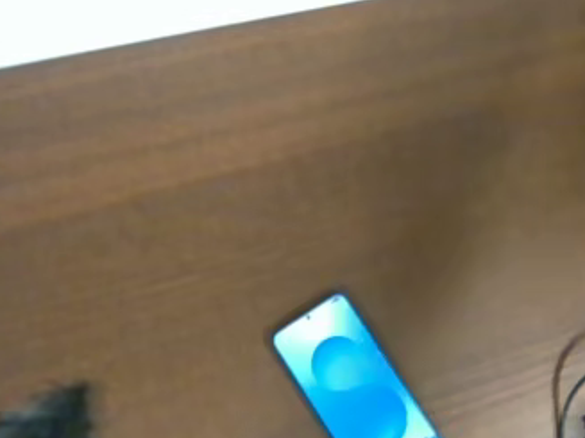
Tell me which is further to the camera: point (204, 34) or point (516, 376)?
point (204, 34)

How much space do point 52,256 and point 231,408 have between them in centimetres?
19.2

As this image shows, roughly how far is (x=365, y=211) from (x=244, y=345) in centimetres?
16.2

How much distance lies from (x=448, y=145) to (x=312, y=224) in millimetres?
160

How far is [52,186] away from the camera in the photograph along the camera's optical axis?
0.514 meters

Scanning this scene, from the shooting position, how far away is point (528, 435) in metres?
0.485

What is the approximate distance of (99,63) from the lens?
1.812ft

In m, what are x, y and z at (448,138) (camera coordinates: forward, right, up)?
(0.565, 0.155, 0.080)

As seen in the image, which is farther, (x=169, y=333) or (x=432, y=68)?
(x=432, y=68)

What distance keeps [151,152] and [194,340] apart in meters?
0.171

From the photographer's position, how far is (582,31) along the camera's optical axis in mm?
623

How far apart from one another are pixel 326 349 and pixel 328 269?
2.80 inches

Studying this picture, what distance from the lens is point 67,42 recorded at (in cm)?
53.4

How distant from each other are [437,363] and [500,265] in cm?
11.2

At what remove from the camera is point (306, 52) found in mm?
578

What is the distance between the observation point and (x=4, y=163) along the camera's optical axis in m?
0.517

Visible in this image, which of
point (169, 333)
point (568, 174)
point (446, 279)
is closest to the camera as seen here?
point (169, 333)

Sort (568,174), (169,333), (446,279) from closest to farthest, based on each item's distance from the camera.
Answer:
(169,333) → (446,279) → (568,174)

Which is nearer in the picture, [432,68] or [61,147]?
[61,147]

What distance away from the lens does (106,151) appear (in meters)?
0.529

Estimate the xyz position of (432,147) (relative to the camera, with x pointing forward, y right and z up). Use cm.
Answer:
(56.0, 13.7, 7.0)

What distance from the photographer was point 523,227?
54.3cm

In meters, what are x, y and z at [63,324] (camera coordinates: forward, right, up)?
(0.482, -0.181, -0.084)
